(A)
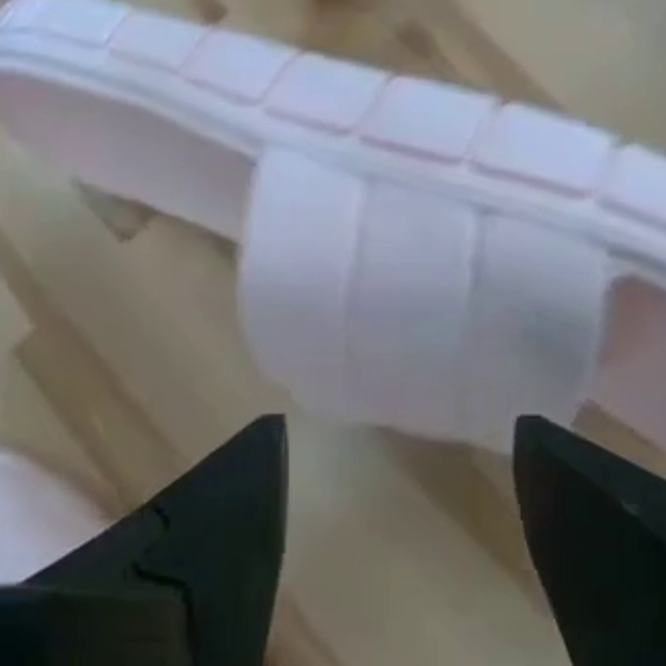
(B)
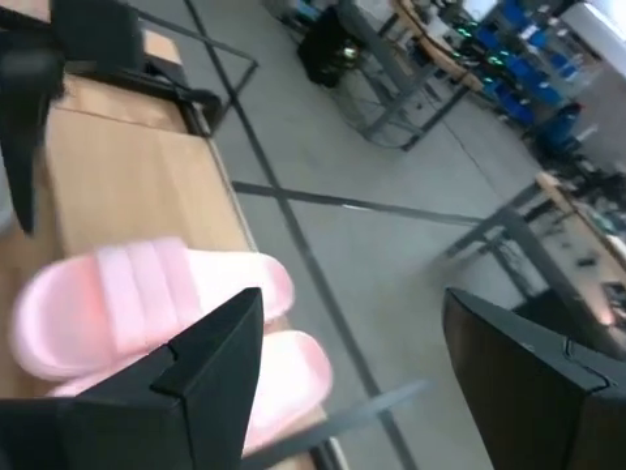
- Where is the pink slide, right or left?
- left
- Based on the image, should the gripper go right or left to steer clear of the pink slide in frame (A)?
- left
